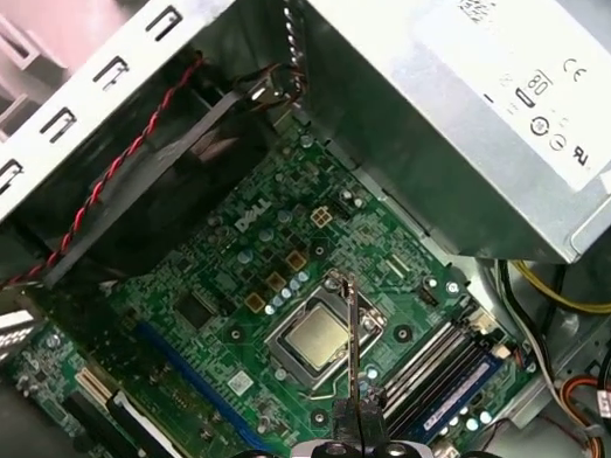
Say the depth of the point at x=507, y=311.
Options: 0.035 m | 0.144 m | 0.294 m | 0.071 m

0.294 m

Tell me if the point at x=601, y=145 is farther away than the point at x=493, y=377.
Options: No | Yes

No

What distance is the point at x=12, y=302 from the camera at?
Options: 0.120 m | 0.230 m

0.230 m

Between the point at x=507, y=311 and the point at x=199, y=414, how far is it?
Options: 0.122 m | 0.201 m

0.201 m

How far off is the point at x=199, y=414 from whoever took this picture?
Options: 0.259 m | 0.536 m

0.259 m

